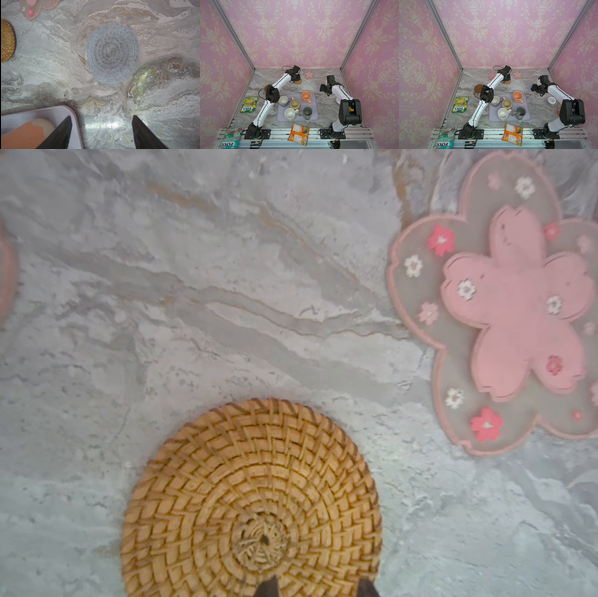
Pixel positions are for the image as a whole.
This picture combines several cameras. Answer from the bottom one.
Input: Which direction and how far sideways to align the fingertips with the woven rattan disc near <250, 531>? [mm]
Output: left 28 millimeters
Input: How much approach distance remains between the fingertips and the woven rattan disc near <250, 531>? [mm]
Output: approx. 42 millimeters
